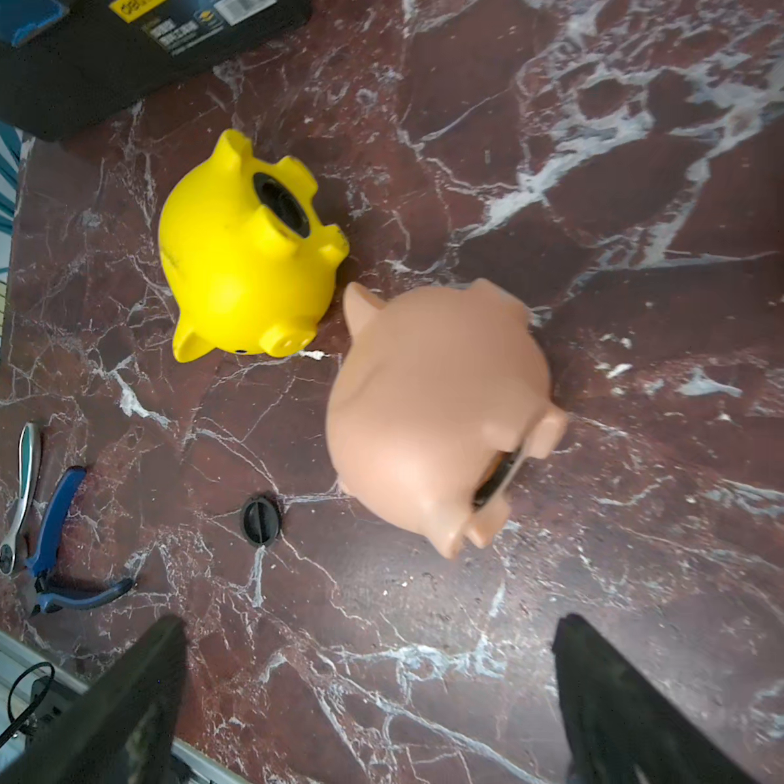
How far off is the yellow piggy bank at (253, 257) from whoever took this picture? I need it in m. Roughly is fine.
0.24 m
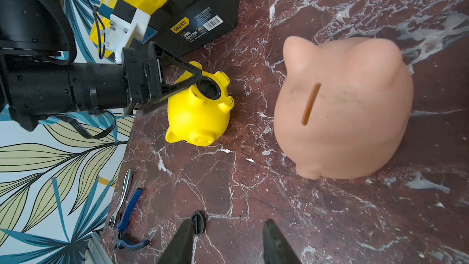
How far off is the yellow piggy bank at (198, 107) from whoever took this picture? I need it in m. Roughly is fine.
0.26 m
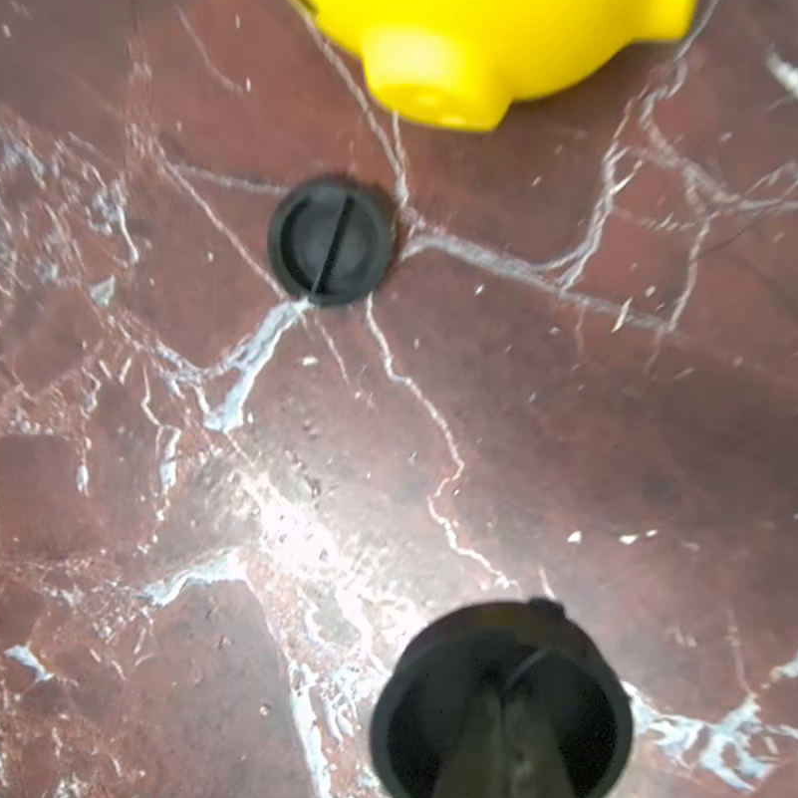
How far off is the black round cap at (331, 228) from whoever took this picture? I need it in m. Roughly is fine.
0.19 m
